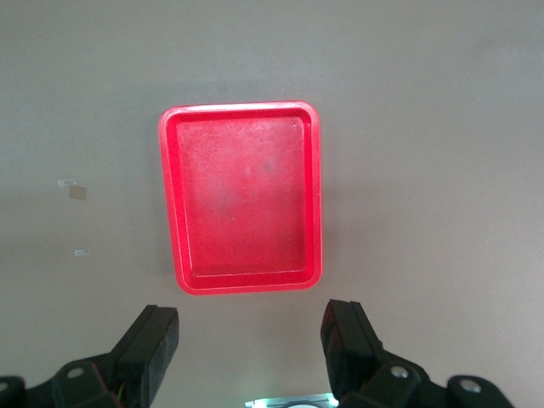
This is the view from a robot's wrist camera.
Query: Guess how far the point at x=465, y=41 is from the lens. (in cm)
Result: ~54.3 cm
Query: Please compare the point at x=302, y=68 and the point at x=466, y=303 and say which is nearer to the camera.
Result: the point at x=302, y=68
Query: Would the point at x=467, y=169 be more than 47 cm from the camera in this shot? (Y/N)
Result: Y
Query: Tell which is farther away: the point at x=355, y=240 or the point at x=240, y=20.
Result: the point at x=355, y=240
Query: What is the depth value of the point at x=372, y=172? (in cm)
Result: ~58.9 cm
